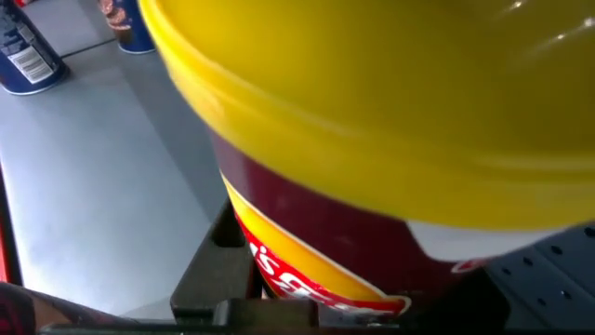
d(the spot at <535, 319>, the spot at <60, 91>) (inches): 19.0
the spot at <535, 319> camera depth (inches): 8.0
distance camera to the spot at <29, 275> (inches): 8.9
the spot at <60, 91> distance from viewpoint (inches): 13.4
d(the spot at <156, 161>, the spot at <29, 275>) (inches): 4.9
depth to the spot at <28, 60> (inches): 12.4
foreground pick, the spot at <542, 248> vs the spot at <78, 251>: spot at <542, 248>
